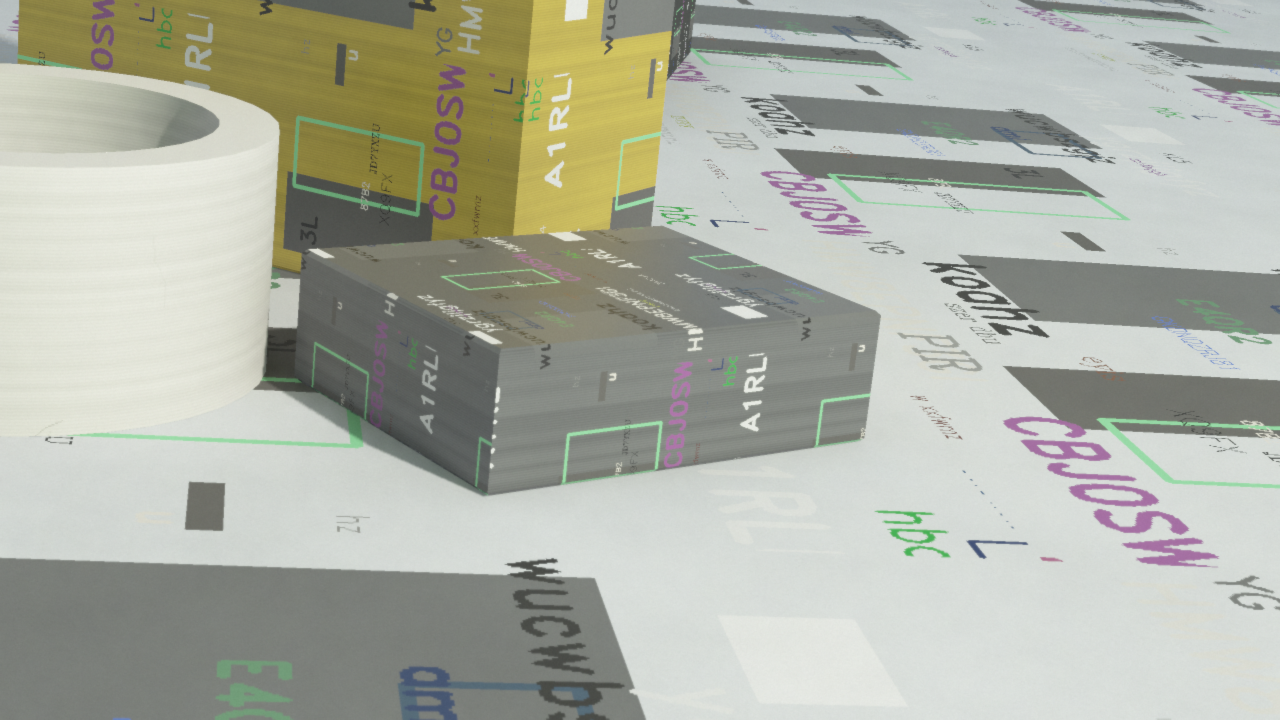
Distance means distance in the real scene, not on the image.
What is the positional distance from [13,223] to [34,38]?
17.4 cm

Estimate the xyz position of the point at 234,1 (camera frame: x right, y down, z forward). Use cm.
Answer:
(-9.2, -8.1, 51.1)

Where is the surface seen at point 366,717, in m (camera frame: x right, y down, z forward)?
(-0.037, 0.048, 0.302)

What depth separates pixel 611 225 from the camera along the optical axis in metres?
0.524

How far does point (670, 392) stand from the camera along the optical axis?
40.6 centimetres

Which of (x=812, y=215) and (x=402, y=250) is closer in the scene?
(x=402, y=250)

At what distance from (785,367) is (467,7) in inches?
4.56

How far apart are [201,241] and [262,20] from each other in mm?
118

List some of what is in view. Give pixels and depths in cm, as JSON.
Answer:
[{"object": "box", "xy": [581, 353], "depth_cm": 39.1}]

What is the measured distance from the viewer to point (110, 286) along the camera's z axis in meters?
0.393

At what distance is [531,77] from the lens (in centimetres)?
47.8

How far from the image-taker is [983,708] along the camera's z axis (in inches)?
12.79

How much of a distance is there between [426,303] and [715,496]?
6.2cm

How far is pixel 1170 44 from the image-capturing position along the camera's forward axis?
1096 millimetres

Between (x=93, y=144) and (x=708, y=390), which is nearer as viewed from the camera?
(x=708, y=390)

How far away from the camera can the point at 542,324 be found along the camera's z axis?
0.399m

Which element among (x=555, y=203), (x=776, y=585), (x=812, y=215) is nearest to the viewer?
(x=776, y=585)

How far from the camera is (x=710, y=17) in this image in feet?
3.347
